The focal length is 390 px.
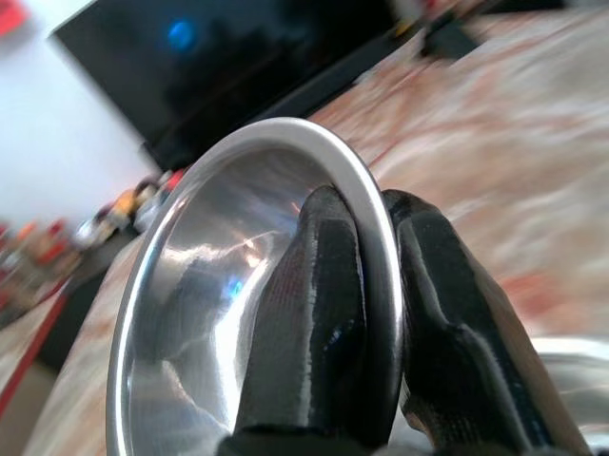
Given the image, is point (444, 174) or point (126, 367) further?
point (444, 174)

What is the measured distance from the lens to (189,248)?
15.8 centimetres

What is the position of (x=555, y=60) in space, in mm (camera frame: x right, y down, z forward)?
(289, -186, 436)

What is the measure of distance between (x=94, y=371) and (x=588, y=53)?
2.314 feet

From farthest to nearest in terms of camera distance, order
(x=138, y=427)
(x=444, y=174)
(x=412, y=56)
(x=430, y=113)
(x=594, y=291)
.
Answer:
(x=412, y=56) > (x=430, y=113) > (x=444, y=174) > (x=594, y=291) > (x=138, y=427)

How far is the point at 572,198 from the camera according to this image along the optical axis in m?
0.279

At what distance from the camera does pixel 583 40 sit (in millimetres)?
434

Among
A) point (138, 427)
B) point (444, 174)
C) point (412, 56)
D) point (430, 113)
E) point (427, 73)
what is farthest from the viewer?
point (412, 56)

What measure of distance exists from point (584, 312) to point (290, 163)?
20.4cm

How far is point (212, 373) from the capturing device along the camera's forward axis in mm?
145

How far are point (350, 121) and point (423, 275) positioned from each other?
24.85 inches

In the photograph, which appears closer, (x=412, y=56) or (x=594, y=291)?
(x=594, y=291)

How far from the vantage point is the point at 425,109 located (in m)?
0.528

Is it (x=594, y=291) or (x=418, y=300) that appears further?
(x=594, y=291)

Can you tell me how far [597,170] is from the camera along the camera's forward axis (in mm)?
285

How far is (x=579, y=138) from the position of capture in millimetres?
321

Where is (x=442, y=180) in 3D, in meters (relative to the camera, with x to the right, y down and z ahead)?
(0.140, -0.043, 0.384)

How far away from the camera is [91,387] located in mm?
483

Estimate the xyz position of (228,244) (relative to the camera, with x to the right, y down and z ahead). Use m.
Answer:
(-0.030, 0.009, 0.156)

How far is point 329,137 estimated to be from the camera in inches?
3.81

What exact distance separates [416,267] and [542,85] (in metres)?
0.451

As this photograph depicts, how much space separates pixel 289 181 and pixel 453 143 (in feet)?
1.142

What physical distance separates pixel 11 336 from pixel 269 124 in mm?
1013
